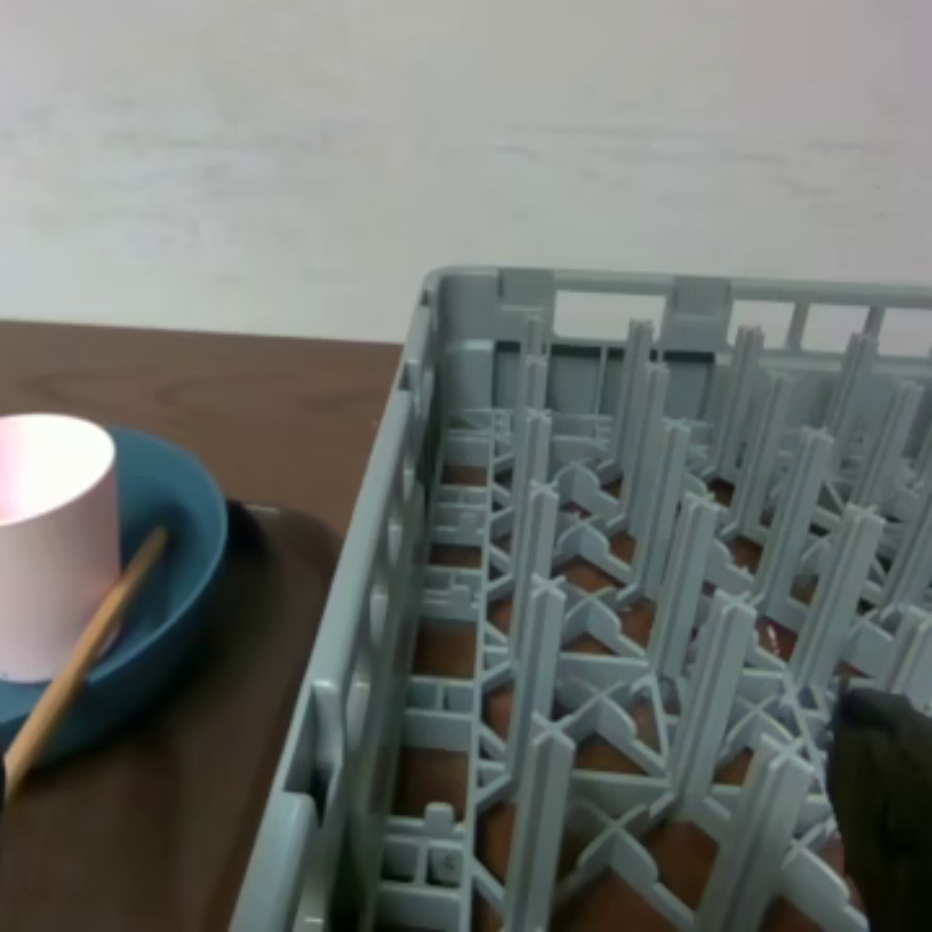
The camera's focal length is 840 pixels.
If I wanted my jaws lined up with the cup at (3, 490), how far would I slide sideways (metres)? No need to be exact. 0.15 m left.
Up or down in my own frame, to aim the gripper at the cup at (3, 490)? Down.
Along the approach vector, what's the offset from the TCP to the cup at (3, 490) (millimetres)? 216 mm.
